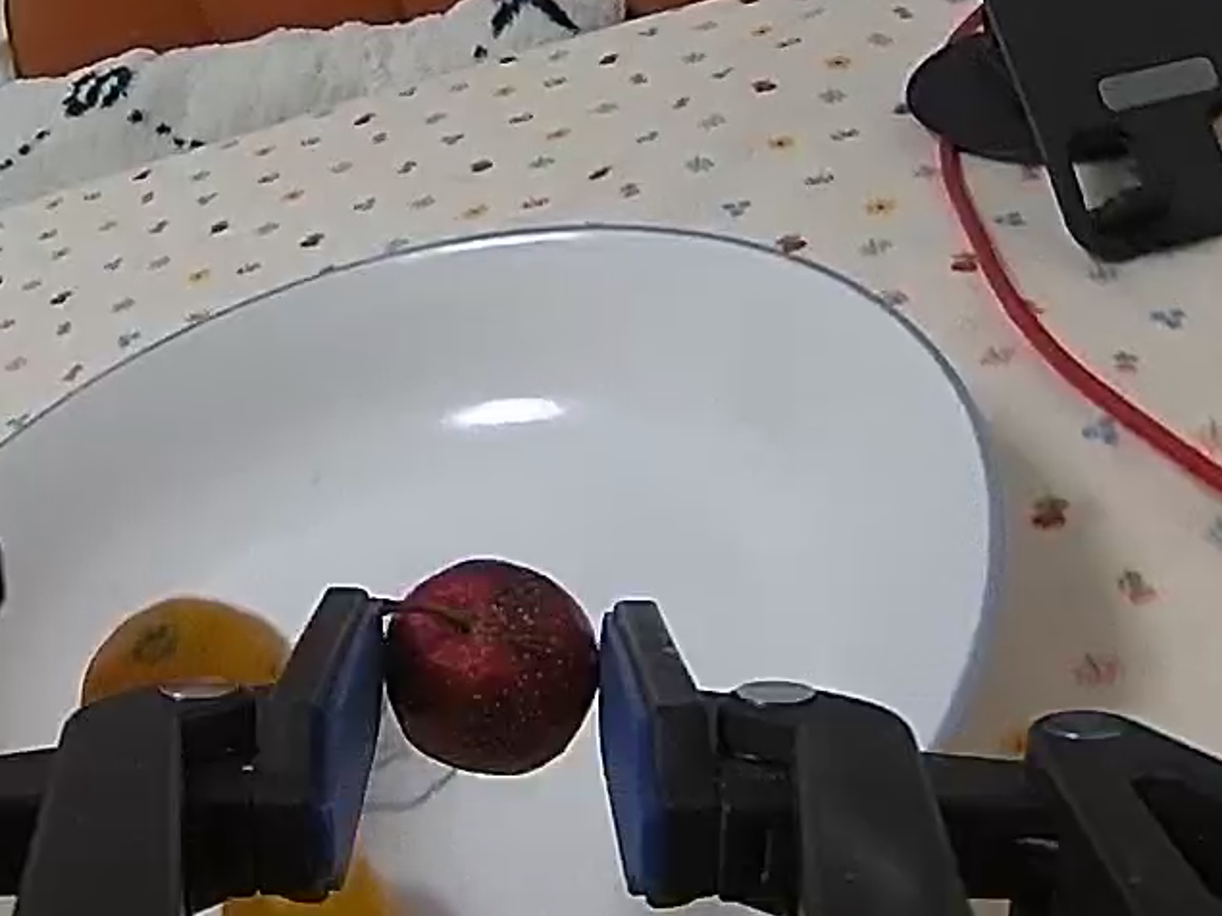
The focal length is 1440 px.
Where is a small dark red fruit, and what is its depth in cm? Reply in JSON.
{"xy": [497, 659], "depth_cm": 12.6}
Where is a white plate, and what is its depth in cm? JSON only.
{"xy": [863, 360], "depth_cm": 23.5}
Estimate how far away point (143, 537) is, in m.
0.29
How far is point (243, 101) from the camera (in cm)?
76.2
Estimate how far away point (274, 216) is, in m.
0.45
